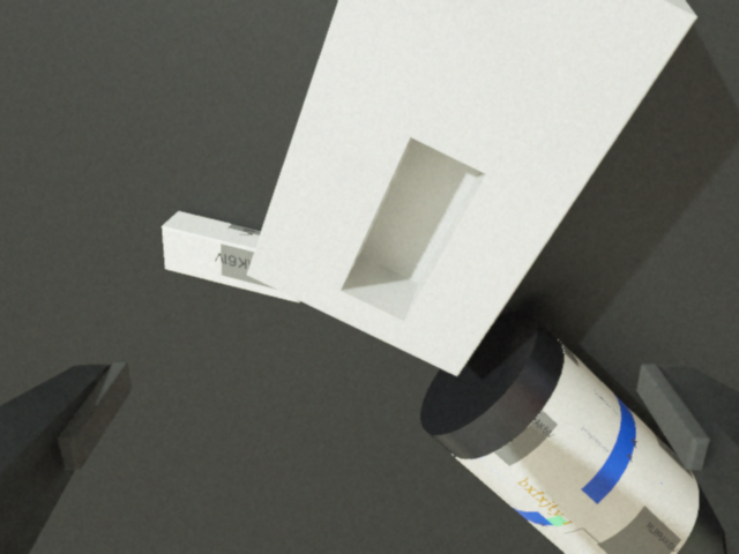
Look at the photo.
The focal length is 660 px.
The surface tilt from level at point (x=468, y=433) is 4°.
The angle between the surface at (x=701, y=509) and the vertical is 16°.
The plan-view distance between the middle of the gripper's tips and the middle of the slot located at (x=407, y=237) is 3.3 cm.
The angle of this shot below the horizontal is 54°.
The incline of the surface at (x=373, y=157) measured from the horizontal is 0°.
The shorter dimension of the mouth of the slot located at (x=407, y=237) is 2.4 cm.
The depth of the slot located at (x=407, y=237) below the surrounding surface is 2.4 cm.
